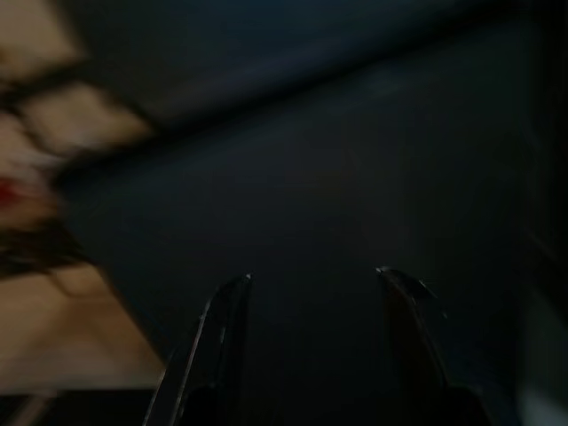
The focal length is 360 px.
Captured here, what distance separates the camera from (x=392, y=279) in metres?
0.101

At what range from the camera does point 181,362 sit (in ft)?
0.243

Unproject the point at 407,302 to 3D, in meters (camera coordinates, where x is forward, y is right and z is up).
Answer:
(0.087, 0.030, -0.023)

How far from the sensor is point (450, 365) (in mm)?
69

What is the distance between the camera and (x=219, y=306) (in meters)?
0.090

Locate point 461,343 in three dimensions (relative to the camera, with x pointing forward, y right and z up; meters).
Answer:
(0.074, 0.037, -0.028)

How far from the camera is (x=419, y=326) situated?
0.079 meters

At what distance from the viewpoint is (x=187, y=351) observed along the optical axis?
7.7 centimetres

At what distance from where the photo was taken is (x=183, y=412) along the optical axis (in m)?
0.066

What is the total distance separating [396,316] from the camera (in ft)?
0.315

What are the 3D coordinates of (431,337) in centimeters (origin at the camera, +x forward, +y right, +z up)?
(7.5, 3.1, -2.7)

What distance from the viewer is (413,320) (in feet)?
0.270
